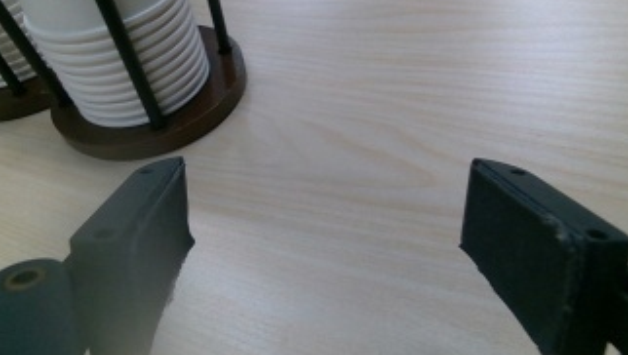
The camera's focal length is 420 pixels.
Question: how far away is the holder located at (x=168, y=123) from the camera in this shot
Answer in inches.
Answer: 7.7 inches

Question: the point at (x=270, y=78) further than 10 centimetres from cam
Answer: yes

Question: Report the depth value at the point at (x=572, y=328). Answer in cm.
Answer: 7.3 centimetres

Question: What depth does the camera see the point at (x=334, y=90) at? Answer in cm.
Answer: 22.0 centimetres

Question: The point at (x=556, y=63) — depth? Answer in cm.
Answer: 21.9 centimetres

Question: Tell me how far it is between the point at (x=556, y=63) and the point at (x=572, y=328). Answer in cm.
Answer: 18.6 centimetres

